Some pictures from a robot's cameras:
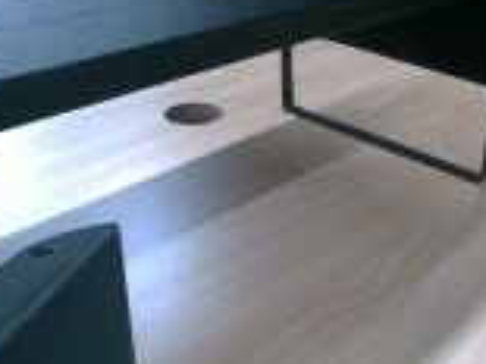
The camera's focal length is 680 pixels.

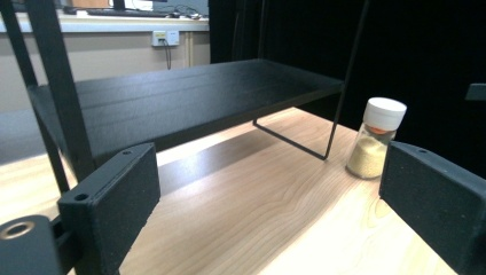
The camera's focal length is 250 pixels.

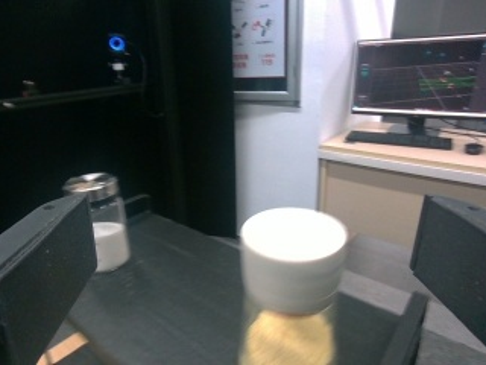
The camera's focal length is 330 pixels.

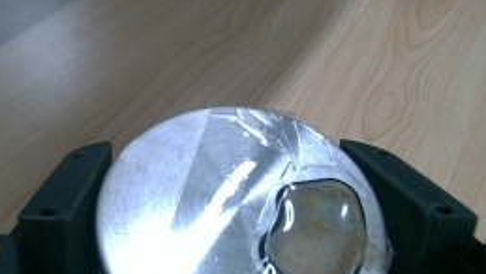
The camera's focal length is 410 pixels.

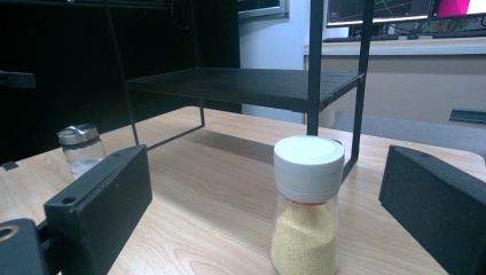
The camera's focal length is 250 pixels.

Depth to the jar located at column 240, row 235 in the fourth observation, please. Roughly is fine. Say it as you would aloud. eight centimetres
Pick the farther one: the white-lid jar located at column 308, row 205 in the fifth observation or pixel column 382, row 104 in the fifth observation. pixel column 382, row 104 in the fifth observation
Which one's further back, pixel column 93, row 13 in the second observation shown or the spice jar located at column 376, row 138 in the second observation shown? pixel column 93, row 13 in the second observation shown
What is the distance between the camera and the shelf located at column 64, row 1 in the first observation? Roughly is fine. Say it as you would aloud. thirty-six centimetres
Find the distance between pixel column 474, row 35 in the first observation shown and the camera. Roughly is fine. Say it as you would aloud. one hundred ten centimetres
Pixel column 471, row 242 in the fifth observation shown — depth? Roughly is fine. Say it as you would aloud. six centimetres
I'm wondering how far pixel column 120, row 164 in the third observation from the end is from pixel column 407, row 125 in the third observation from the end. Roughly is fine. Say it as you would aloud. one hundred forty-nine centimetres
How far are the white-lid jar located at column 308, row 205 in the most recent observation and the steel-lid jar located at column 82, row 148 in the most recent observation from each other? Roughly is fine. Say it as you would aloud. forty-six centimetres
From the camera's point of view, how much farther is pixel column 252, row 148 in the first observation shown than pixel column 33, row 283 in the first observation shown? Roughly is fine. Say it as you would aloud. fifty-eight centimetres
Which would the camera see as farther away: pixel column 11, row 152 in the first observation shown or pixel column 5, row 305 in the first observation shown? pixel column 11, row 152 in the first observation shown
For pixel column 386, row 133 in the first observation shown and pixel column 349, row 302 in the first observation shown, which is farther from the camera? pixel column 386, row 133 in the first observation shown
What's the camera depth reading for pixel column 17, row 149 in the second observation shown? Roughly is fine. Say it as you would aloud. one hundred fifty-three centimetres
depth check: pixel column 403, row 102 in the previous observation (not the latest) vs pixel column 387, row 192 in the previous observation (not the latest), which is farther pixel column 403, row 102 in the previous observation (not the latest)
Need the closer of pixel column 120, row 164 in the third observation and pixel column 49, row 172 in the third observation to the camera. pixel column 49, row 172 in the third observation
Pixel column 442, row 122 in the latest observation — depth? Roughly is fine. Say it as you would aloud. one hundred forty-seven centimetres
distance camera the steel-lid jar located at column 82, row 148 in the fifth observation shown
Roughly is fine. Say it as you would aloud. fifty centimetres
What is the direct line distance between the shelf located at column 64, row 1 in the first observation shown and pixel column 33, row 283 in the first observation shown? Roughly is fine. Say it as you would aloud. thirty-one centimetres
